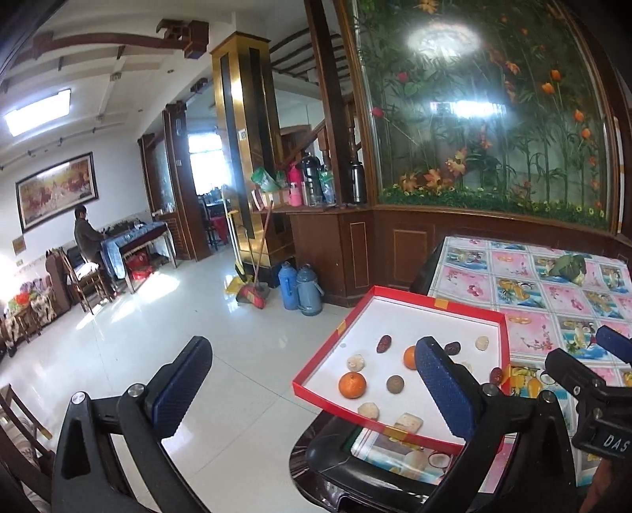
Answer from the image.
**Question:** Which one is farther, camera-wise: the surface at (x=433, y=366) or the surface at (x=335, y=92)? Format: JSON
**Answer:** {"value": "surface at (x=335, y=92)"}

**Question:** What is the depth value of the surface at (x=397, y=199) in m? Format: JSON
**Answer:** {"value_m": 1.49}

**Question:** Based on this photo, what's the distance between the surface at (x=461, y=193) and the surface at (x=282, y=177) in m? Format: JSON
**Answer:** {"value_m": 1.46}

**Question:** Work out which of the surface at (x=282, y=177) and the surface at (x=461, y=193) is closer to the camera. Format: JSON
**Answer:** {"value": "surface at (x=461, y=193)"}

**Question:** From where this photo was taken, how far away is the surface at (x=266, y=374) in m? Format: JSON
**Answer:** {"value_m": 1.31}

**Question:** Camera distance of the surface at (x=409, y=351) in m? Format: JSON
**Answer:** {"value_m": 0.29}

